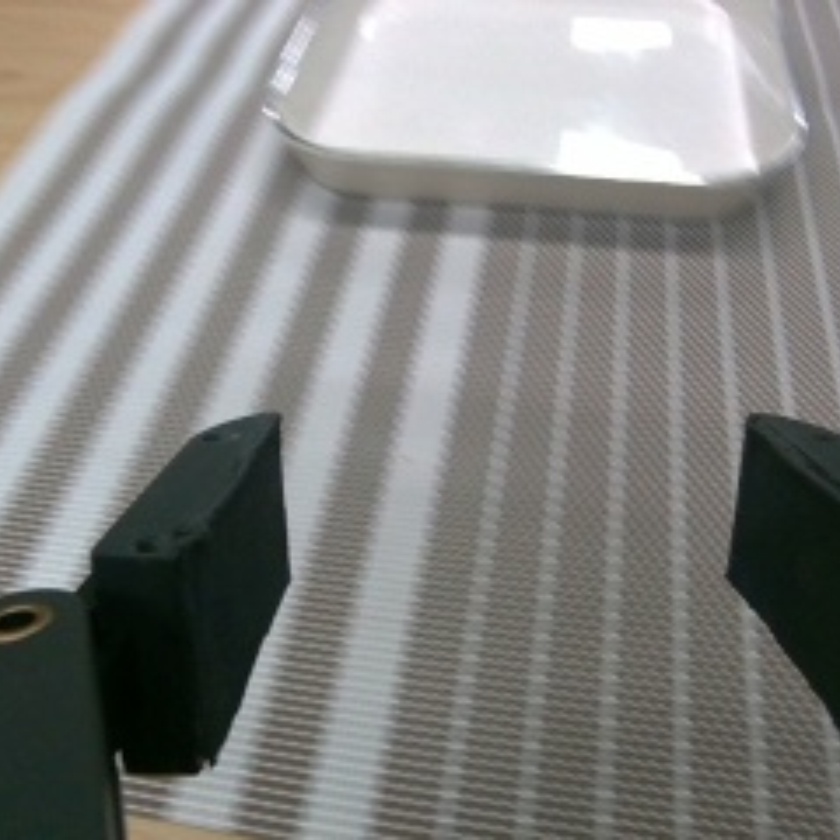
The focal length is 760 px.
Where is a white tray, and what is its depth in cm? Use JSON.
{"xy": [614, 106], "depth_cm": 24.5}
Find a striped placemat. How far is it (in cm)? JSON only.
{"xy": [526, 680], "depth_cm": 13.9}
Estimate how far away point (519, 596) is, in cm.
14.9
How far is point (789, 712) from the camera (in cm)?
13.4
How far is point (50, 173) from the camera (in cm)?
23.5
